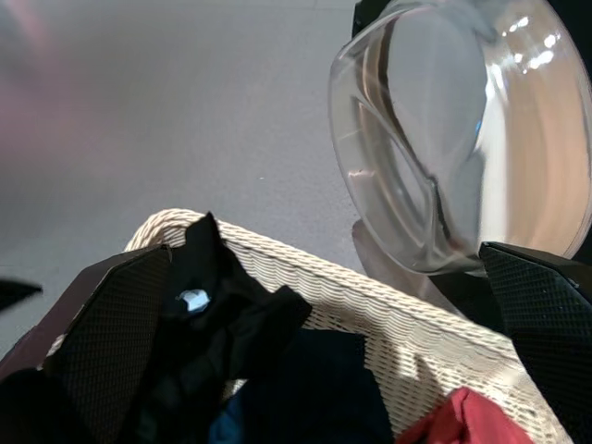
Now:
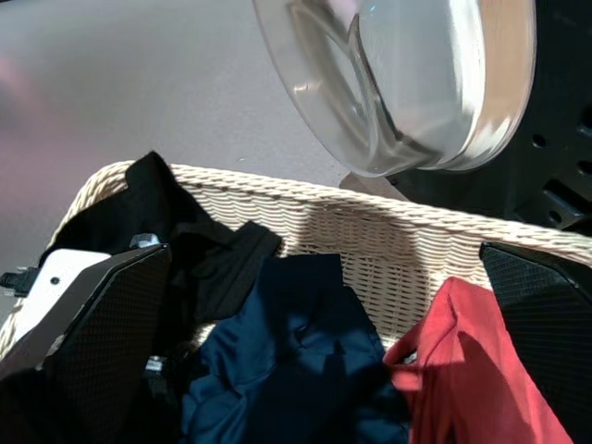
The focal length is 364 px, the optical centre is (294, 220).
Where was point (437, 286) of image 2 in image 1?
[447, 381]
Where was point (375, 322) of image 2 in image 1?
[387, 406]
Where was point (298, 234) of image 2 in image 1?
[329, 307]
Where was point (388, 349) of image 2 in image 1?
[396, 436]
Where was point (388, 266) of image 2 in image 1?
[405, 353]
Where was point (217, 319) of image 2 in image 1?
[247, 378]
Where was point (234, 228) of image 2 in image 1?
[269, 288]
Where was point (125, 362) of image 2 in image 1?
on the gripper
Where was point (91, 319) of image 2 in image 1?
on the gripper
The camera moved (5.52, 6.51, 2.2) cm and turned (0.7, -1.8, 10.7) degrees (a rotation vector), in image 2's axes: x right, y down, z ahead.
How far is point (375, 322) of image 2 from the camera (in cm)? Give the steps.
Same point in image 1: (387, 406)
Lens distortion: small
With the camera's turn undone = (387, 406) rotated by (-0.7, 1.8, -10.7) degrees = (434, 392)
Disparity in y = 392 − 322 = 70 px
Pixels from centre = 392 − 220 = 172 px
Depth = (focal length × move down − pixels from centre × move ahead) ÷ disparity = (364 × 6.51 − 172 × 2.2) ÷ 70 = (2369.64 − 378.4) ÷ 70 = 1991.24 ÷ 70 = 28.4 cm
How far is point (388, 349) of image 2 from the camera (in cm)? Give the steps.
Same point in image 1: (396, 436)
Lens distortion: small
With the camera's turn undone = (396, 436) rotated by (-0.7, 1.8, -10.7) degrees = (449, 420)
Disparity in y = 420 − 349 = 71 px
Pixels from centre = 420 − 220 = 200 px
Depth = (focal length × move down − pixels from centre × move ahead) ÷ disparity = (364 × 6.51 − 200 × 2.2) ÷ 71 = (2369.64 − 440) ÷ 71 = 1929.64 ÷ 71 = 27.2 cm
